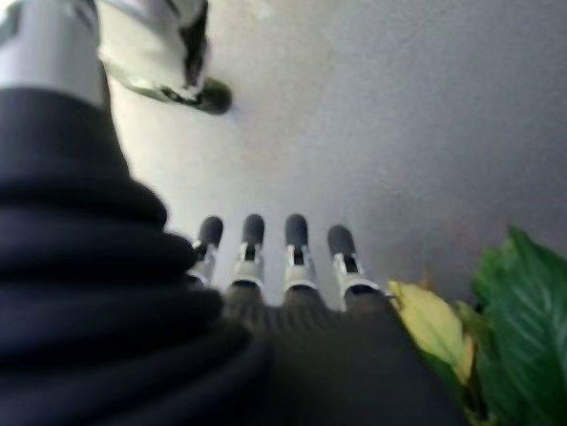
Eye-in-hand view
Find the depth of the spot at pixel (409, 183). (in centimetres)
58.9 cm
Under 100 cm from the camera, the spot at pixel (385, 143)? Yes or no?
Yes
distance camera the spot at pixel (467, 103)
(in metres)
0.554 m
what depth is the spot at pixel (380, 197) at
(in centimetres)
58.9 cm
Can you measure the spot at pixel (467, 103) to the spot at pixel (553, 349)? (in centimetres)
46.9 cm
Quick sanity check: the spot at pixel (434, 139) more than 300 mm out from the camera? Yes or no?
Yes
